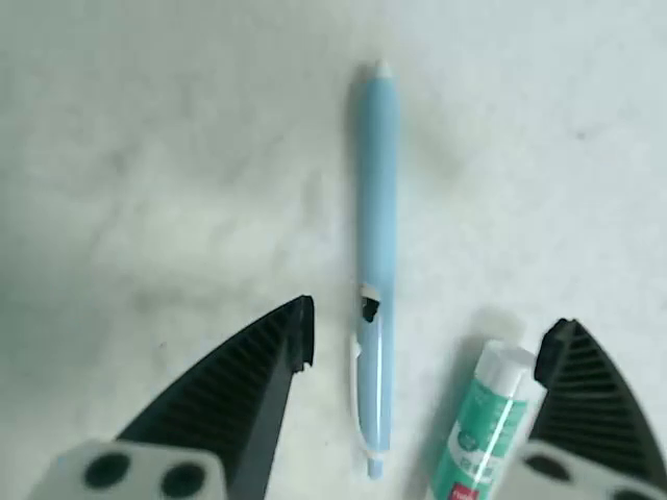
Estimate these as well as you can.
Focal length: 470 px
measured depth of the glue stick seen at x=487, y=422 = 179mm
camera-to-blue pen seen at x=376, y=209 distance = 174mm
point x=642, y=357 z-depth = 195mm
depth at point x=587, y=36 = 166mm
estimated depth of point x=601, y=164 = 176mm
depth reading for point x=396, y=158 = 173mm
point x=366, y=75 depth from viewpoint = 166mm
